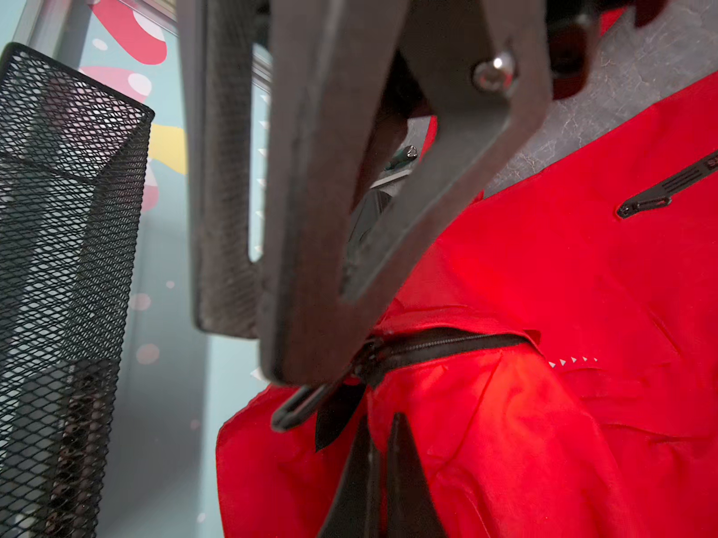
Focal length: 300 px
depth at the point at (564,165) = 0.31 meters.
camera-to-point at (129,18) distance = 0.47 meters.
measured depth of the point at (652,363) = 0.22 meters.
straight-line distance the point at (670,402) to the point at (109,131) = 0.50 meters.
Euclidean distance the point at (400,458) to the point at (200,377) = 0.40 meters.
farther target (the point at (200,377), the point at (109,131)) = The point at (200,377).
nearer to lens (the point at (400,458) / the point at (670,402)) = The point at (400,458).
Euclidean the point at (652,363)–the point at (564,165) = 0.20 meters.
